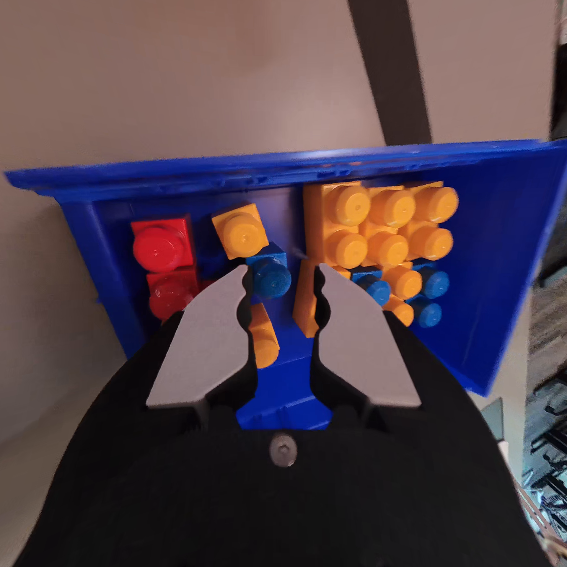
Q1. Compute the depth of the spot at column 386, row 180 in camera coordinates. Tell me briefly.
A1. Around 22.2 cm.

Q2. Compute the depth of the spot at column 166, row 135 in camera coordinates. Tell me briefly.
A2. Around 16.6 cm.

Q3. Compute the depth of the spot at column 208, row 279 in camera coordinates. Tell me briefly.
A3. Around 20.7 cm.

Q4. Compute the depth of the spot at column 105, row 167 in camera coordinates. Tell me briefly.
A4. Around 8.3 cm.

